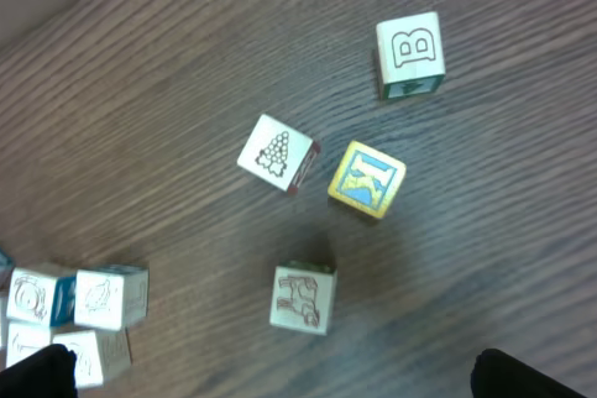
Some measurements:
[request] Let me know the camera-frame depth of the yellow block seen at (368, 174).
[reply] 19.7 cm
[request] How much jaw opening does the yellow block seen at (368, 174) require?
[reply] 3.1 cm
